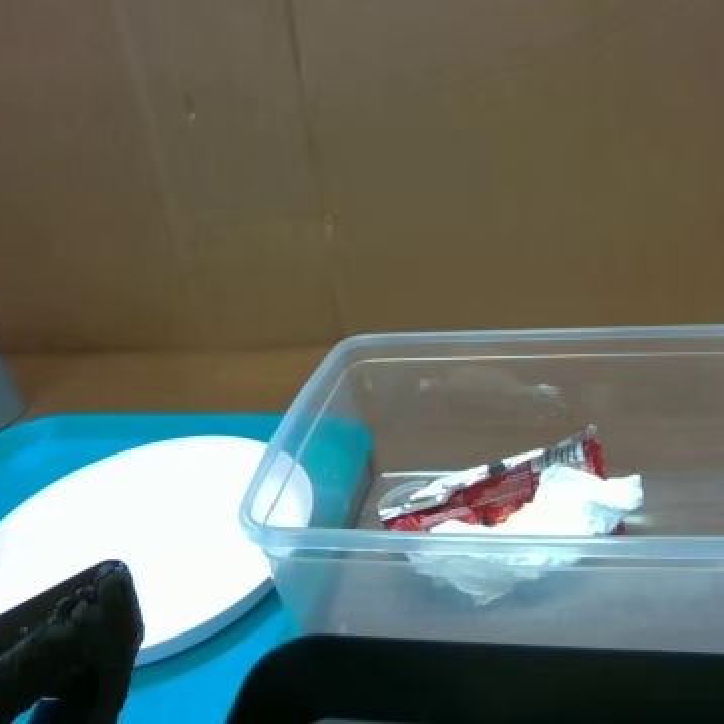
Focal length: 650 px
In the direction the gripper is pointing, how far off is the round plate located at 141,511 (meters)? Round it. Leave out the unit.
0.26
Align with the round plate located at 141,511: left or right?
left
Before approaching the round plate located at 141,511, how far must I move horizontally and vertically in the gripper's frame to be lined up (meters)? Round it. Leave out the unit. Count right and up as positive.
[-0.19, -0.19]
